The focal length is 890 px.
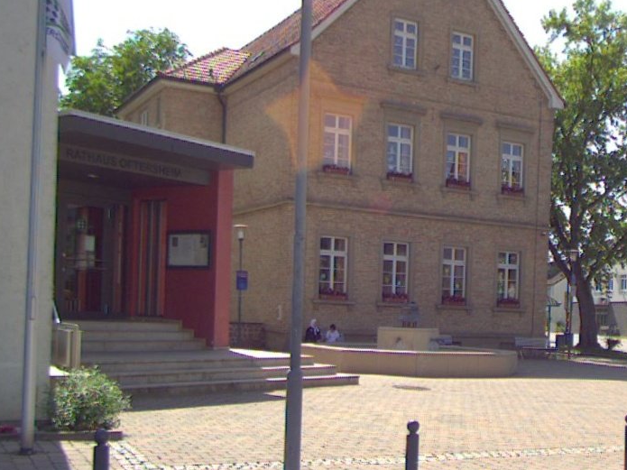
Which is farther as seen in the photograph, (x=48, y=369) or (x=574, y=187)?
(x=574, y=187)

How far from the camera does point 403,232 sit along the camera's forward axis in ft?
106

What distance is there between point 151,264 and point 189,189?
190 cm

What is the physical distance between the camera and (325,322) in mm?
30639

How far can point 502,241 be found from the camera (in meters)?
34.0

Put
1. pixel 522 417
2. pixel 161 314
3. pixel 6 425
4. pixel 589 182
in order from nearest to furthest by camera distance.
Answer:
1. pixel 6 425
2. pixel 522 417
3. pixel 161 314
4. pixel 589 182

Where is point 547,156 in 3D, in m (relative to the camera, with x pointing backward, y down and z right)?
(-39.66, -3.43, 10.57)

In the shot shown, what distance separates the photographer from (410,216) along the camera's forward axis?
32329 mm

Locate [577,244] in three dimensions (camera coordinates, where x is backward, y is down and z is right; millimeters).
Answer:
(-39626, 374, 12076)

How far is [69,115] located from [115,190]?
195 inches

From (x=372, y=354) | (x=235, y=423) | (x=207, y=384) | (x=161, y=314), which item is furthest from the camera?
(x=372, y=354)

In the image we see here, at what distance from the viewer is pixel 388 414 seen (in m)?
12.0

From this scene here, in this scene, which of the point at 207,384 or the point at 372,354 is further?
the point at 372,354

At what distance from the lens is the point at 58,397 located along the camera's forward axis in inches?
385

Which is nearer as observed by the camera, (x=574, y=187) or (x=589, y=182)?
(x=574, y=187)

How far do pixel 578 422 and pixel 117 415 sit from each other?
6.19 meters

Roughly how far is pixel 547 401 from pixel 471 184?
758 inches

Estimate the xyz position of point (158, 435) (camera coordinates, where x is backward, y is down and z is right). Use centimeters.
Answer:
(-955, 206, -164)

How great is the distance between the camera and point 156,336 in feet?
57.1

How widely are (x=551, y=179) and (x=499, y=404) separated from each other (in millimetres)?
29872

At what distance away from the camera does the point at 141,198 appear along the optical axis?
64.7ft

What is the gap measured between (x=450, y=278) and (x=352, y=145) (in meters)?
10.6

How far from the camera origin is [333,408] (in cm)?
1253
